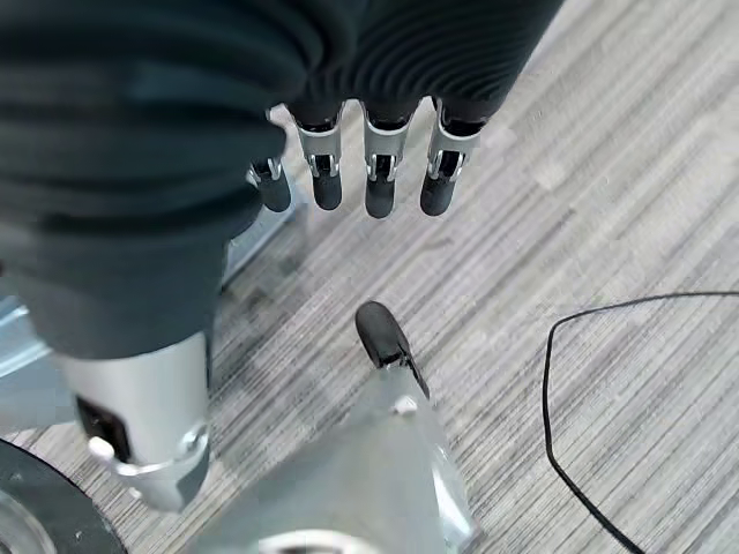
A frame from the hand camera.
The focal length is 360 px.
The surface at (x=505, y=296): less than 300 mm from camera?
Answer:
No.
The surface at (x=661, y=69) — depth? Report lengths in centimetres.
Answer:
61
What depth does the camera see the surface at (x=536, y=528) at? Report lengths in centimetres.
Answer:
52
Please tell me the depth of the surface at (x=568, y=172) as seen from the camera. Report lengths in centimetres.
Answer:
60
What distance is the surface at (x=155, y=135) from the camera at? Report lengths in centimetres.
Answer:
5
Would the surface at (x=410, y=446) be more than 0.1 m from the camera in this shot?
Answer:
Yes.
